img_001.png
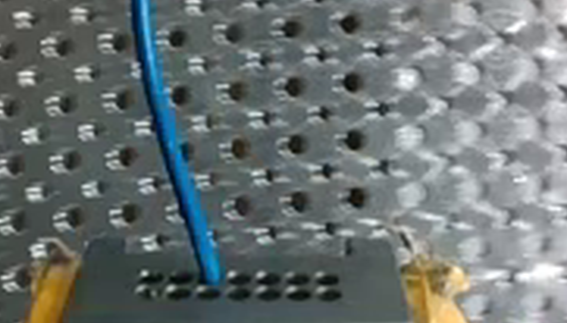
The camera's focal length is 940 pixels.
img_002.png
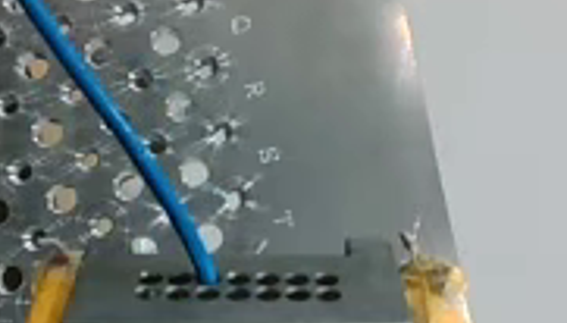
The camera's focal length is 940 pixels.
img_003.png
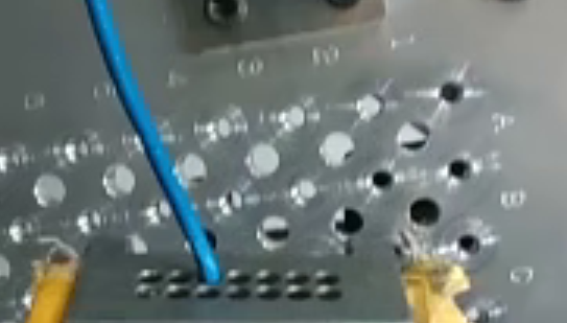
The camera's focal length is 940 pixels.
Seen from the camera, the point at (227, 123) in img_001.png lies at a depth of 330 mm.
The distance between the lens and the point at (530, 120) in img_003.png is 246 mm.
